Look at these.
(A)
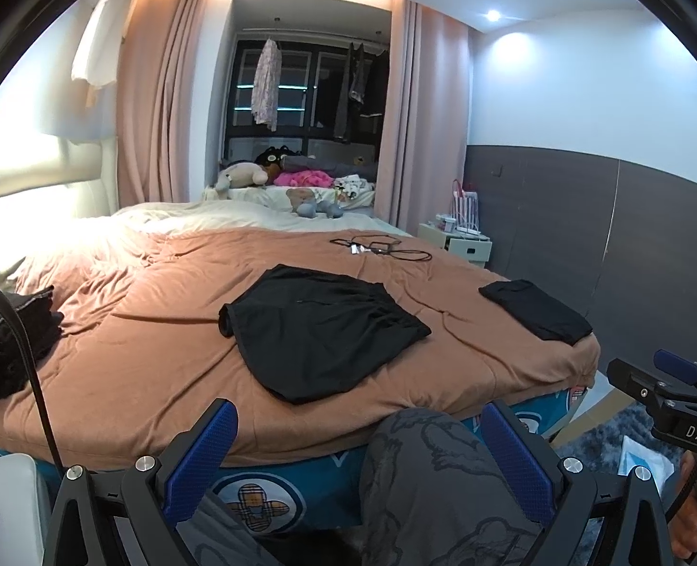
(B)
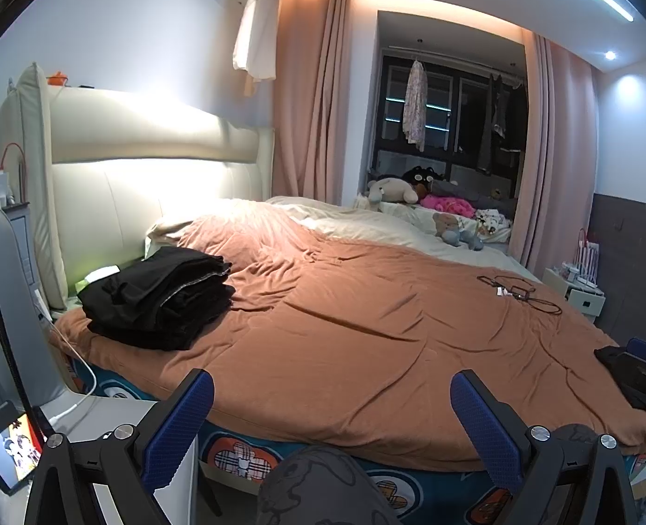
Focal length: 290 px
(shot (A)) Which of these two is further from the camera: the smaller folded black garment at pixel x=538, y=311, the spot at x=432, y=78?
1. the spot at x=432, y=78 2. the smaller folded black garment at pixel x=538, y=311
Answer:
1
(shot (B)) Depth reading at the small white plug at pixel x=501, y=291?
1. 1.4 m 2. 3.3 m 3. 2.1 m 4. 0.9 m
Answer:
4
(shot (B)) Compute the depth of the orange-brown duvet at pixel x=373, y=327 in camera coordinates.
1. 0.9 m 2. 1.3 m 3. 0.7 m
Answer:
3
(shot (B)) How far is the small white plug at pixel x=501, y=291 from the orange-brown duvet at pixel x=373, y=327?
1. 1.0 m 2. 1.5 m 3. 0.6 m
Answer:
3
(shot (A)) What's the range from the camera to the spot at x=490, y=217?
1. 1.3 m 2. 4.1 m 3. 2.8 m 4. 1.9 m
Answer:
4
